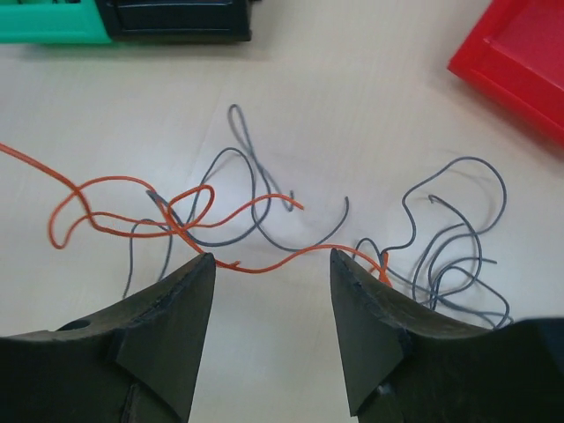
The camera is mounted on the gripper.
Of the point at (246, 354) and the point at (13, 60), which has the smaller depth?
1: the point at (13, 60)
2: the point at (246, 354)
2

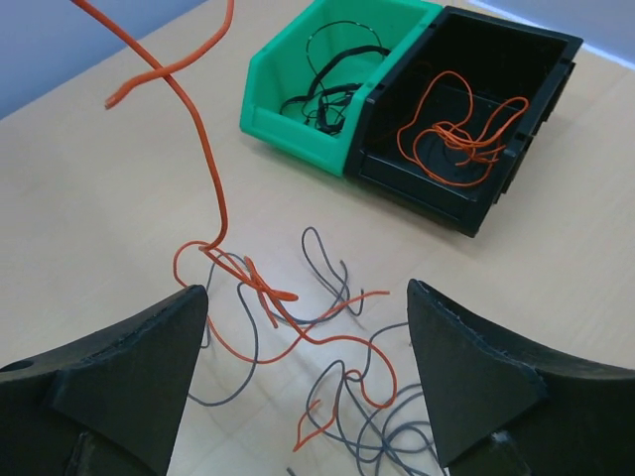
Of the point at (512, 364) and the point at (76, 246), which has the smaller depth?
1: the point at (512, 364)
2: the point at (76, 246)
1

